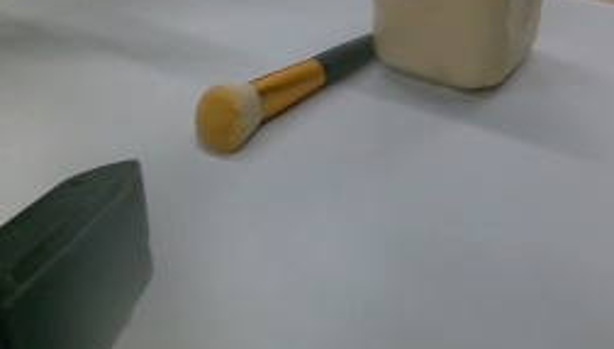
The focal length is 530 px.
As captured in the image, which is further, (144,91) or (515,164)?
(144,91)

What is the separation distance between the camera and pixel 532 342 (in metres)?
0.170

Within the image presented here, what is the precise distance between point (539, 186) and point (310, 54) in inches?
6.82

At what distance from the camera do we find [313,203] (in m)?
0.232

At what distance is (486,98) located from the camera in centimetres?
28.0

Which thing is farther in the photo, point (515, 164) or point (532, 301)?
point (515, 164)

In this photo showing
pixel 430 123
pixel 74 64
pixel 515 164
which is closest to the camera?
pixel 515 164

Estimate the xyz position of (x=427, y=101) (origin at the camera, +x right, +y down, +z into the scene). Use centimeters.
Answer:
(6.7, -4.0, 28.4)

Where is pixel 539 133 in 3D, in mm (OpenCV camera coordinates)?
(116, -20, 253)

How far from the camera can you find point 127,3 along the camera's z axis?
1.437 feet

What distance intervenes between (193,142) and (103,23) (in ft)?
0.625

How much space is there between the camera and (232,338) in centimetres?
18.5

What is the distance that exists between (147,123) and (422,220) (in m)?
0.162

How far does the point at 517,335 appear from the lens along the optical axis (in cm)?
17.2

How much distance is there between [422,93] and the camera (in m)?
0.291

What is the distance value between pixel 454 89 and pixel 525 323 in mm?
152

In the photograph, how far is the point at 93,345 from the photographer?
7.7cm

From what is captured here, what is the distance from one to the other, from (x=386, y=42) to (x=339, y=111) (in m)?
0.050

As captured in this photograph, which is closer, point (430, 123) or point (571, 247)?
point (571, 247)

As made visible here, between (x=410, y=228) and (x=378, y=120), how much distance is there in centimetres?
7.8

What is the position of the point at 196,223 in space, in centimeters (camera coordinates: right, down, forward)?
(-4.6, 2.0, 23.0)

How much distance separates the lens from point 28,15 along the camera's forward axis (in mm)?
432

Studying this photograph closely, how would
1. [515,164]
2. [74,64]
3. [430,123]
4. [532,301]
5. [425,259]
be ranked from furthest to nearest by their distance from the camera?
[74,64] → [430,123] → [515,164] → [425,259] → [532,301]
